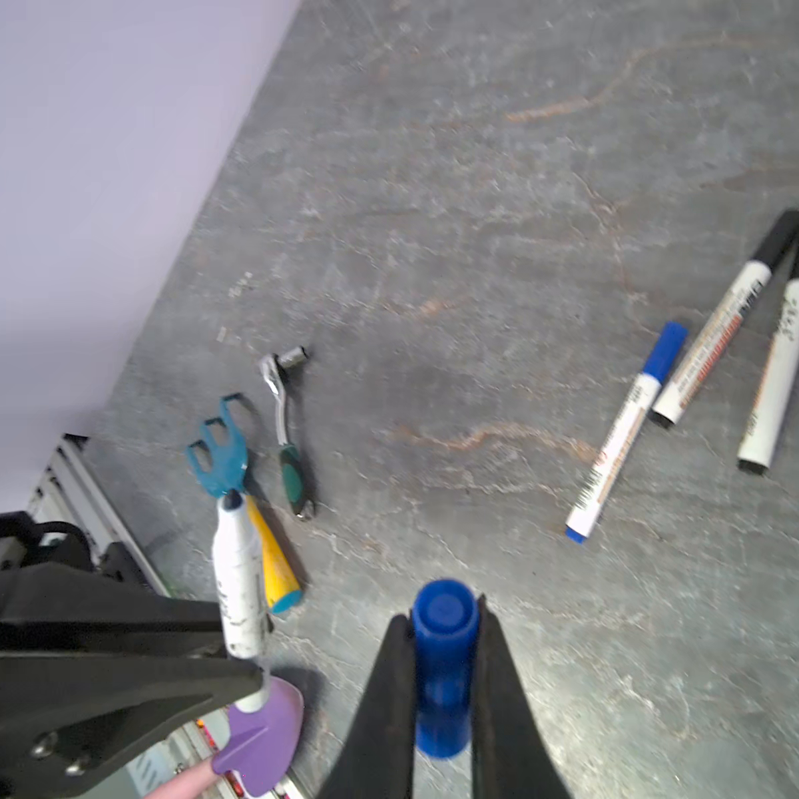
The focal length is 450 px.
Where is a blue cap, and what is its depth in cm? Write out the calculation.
Position in the image: (439, 691)
Opposite edges: (445, 579), (445, 759)
Span in pixels = 759 - 579 = 180 px
Physical span ≈ 3.6 cm
Distance = focal length * physical span / span in pixels = 450 * 3.6 / 180 = 9.0 cm
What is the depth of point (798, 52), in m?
0.28
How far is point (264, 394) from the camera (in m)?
0.45
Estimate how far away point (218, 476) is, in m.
0.42
